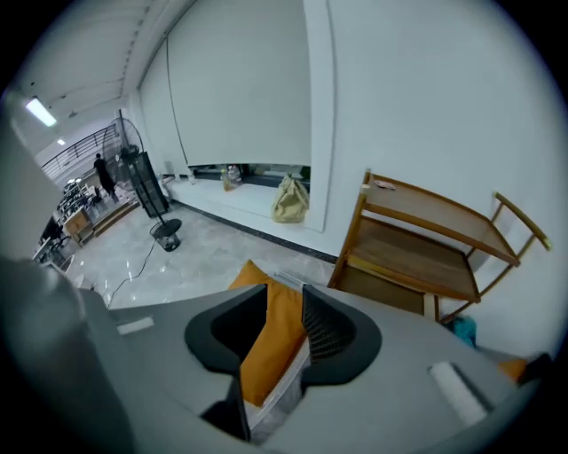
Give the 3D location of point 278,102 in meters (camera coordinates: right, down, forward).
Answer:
(-0.033, -0.735, 0.644)

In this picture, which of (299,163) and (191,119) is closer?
(299,163)

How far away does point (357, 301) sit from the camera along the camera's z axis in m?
0.074

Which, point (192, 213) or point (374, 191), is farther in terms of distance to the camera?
point (192, 213)

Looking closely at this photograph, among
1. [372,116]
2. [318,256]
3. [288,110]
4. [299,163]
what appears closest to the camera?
[372,116]

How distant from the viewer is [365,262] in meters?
0.429

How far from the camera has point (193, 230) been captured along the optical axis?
1.445 metres

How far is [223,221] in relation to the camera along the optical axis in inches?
57.93

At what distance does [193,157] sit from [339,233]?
1.822 m

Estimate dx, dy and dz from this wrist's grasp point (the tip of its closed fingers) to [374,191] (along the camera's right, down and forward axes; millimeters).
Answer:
(312, -165, 290)

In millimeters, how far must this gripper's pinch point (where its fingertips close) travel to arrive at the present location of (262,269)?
589

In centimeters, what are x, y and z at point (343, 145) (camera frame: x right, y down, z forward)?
(26.1, -34.0, 50.5)

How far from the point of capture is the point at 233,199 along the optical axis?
3.766 feet

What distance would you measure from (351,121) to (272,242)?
1028 millimetres

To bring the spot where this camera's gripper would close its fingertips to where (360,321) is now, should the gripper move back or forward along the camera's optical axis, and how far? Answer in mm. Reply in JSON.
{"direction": "back", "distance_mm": 52}

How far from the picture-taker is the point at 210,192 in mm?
1327

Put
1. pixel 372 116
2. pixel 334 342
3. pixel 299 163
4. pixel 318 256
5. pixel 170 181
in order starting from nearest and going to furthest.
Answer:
pixel 334 342 < pixel 372 116 < pixel 299 163 < pixel 318 256 < pixel 170 181

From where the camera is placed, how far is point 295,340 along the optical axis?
0.421m

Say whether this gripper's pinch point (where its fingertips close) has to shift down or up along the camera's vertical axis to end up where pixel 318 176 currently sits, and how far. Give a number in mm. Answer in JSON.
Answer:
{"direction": "up", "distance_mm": 289}

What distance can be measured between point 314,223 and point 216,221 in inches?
50.19

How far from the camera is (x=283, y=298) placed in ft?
1.753

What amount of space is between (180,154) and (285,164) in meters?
1.690

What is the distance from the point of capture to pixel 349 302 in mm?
74

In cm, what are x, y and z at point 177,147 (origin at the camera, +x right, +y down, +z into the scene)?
(-148.6, -107.8, 144.3)

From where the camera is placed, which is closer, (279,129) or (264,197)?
(279,129)

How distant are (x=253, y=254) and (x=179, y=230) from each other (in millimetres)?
1165

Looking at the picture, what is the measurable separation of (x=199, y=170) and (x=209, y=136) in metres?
1.094
